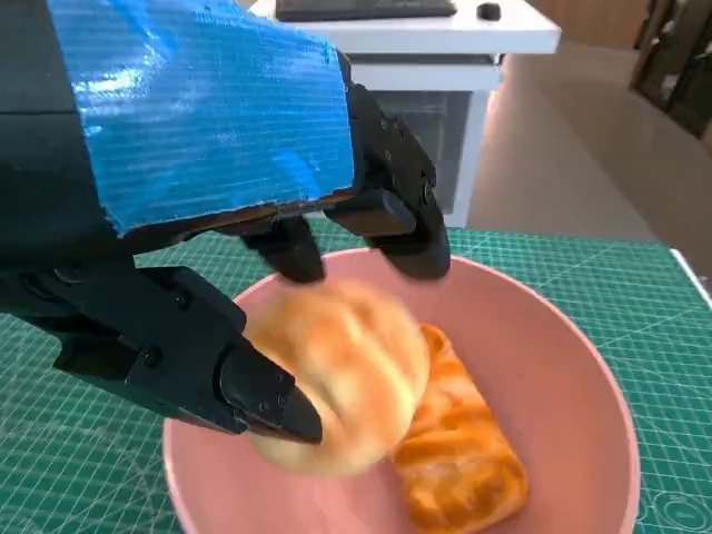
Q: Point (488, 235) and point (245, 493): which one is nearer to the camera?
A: Point (245, 493).
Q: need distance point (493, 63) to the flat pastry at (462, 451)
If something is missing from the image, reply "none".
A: 40.2 in.
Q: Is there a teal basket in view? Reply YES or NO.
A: NO.
